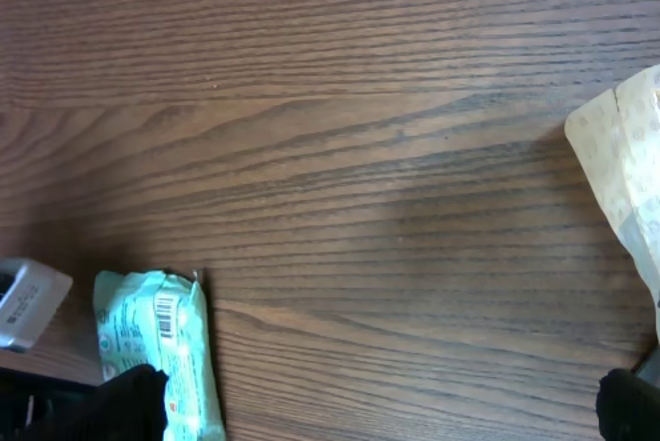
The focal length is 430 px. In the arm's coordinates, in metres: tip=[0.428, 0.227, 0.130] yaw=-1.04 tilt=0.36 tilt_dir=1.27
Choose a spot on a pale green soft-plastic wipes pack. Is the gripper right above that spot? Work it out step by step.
Pale green soft-plastic wipes pack: pixel (149, 304)
Spot straight below the gripper: (459, 258)
Offset right in the image ≈ -0.178 m
Offset up in the image ≈ -0.033 m
Image right, in the arm's axes = (cos(yaw), sin(yaw)) = (cos(-1.04), sin(-1.04)) = (0.506, -0.862)
Image up, in the arm's axes = (-sin(yaw), cos(yaw)) = (0.862, 0.506)
Move = offset right × image right + offset up × image up = -0.178 × (0.506, -0.862) + (-0.033) × (0.862, 0.506) = (-0.119, 0.137) m
New position = tip + move = (0.428, 0.227) + (-0.119, 0.137) = (0.309, 0.364) m
Distance to move = √((-0.119)² + 0.137²) = 0.181 m
Lined up (within 0.02 m)? 0.181 ≥ 0.02, so no
